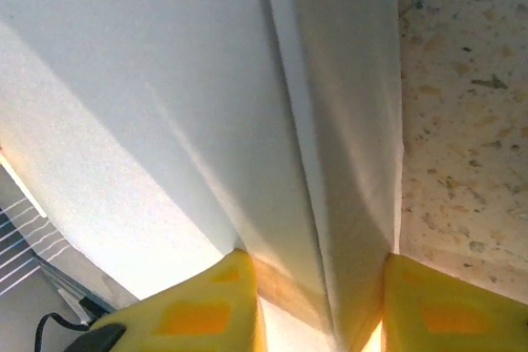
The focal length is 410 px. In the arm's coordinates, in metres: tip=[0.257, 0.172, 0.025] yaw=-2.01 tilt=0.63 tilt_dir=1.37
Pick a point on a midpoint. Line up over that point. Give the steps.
Midpoint: pixel (319, 301)
Where the gripper would land: (324, 278)
Offset right in the image ≈ 0.004 m
Offset up in the image ≈ 0.005 m, ignoring height (the point only appears below the landing spot because of the viewpoint)
Image right, in the arm's axes = (cos(yaw), sin(yaw)) = (cos(-2.01), sin(-2.01)) = (-0.425, -0.905)
Image up, in the arm's axes = (-sin(yaw), cos(yaw)) = (0.905, -0.425)
Move = offset right × image right + offset up × image up = 0.004 × (-0.425, -0.905) + 0.005 × (0.905, -0.425) = (0.003, -0.006) m
Target = tip + move = (0.257, 0.172) + (0.003, -0.006) = (0.260, 0.166) m
Length of the move = √(0.003² + (-0.006)²) = 0.007 m
Lined up before moving (within 0.02 m)? 0.007 < 0.02, so yes
